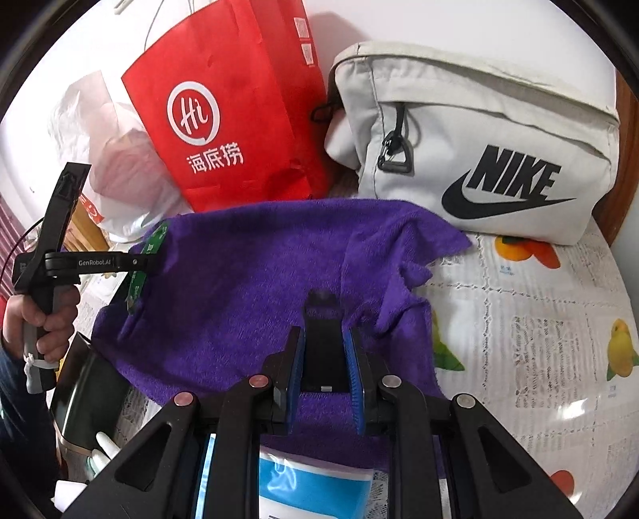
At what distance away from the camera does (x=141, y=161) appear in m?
0.281

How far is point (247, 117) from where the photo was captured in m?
0.202

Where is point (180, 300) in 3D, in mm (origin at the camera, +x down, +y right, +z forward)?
(32, -158, 236)

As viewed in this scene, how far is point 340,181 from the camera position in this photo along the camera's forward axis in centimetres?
30.8

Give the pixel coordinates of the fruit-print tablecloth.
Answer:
(539, 339)

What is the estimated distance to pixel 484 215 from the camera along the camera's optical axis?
18.4 centimetres

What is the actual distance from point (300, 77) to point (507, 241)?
273 mm

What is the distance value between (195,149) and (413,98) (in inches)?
9.83

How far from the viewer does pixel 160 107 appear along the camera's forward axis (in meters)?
0.202

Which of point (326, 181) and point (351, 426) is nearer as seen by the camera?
point (351, 426)

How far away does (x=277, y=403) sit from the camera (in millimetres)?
69

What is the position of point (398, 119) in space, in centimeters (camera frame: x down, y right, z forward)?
(-12.8, 6.2, 17.2)

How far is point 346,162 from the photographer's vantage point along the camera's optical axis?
245 mm

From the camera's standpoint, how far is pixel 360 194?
24.7 cm

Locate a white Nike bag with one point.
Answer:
(479, 152)

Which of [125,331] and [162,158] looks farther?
[162,158]

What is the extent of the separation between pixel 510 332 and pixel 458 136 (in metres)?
0.160

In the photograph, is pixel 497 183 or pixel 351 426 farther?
pixel 497 183

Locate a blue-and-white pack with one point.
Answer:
[312,487]

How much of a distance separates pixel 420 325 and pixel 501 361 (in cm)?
7.8
